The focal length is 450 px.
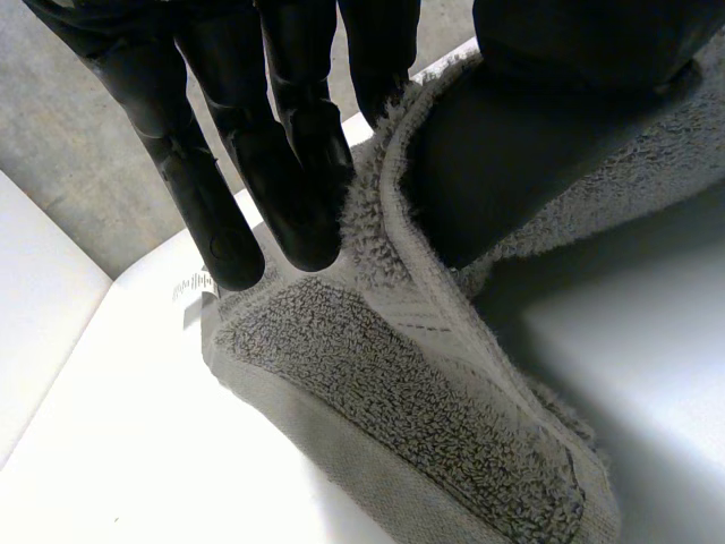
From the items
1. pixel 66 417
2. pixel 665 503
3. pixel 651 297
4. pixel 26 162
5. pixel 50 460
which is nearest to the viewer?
pixel 665 503

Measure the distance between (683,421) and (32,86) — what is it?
782 mm

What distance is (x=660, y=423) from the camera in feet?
0.409

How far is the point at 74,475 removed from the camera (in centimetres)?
27.2

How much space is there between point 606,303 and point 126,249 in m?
0.726

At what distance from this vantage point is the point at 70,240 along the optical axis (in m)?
0.667

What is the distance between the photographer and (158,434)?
25.6cm

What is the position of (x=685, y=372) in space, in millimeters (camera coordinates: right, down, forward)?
(96, 29, 132)

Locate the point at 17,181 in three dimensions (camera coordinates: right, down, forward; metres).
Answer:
(-0.501, -0.136, 0.638)

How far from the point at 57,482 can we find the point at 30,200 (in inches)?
20.40

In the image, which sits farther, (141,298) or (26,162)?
(26,162)

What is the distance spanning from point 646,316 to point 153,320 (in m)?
0.414

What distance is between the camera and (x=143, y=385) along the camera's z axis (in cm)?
32.3

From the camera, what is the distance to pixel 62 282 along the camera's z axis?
583 millimetres

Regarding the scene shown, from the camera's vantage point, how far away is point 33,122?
61.7cm

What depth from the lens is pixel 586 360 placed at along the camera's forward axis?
0.490 feet

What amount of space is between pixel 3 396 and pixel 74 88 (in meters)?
0.438

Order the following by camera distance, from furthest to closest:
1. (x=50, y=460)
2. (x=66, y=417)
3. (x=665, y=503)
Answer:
(x=66, y=417) → (x=50, y=460) → (x=665, y=503)

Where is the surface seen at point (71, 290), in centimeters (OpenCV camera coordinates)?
(-38.9, 2.0, 58.9)

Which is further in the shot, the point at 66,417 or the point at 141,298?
the point at 141,298

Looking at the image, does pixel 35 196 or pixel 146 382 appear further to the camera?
pixel 35 196

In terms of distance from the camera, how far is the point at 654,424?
0.125m

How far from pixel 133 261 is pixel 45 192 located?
154 mm
